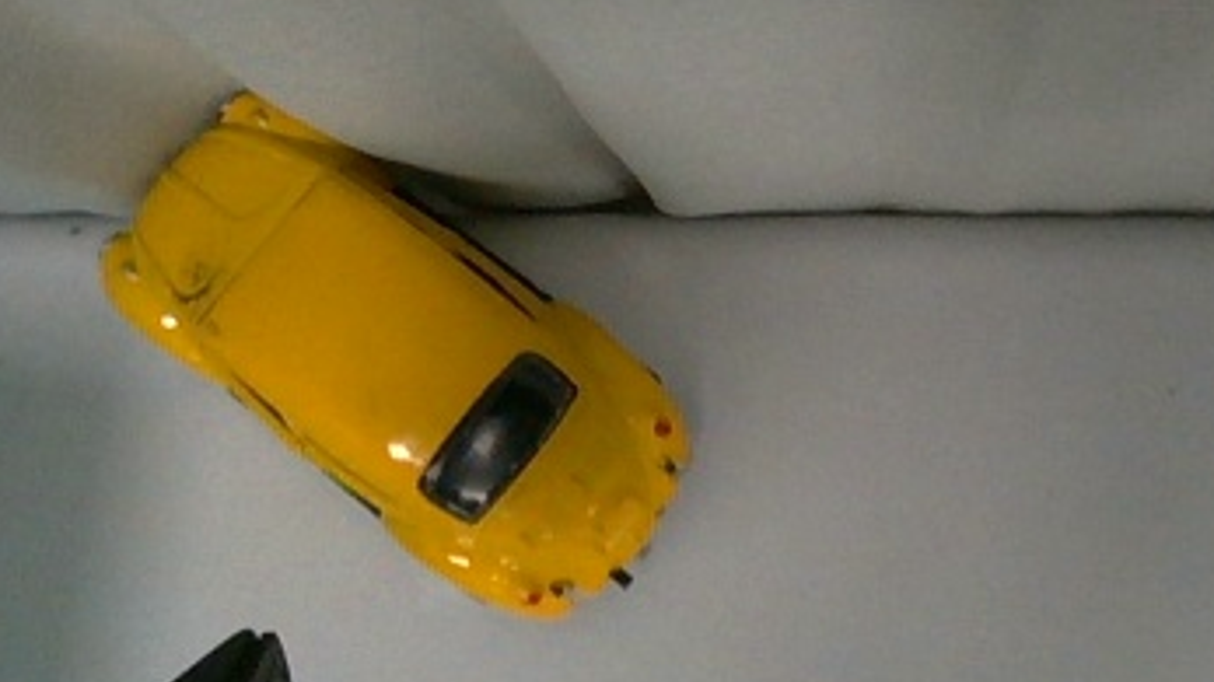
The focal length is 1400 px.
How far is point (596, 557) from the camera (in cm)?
21.9
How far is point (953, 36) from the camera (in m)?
0.140
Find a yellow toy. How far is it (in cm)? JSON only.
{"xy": [470, 407], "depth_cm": 20.7}
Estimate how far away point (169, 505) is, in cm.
25.5
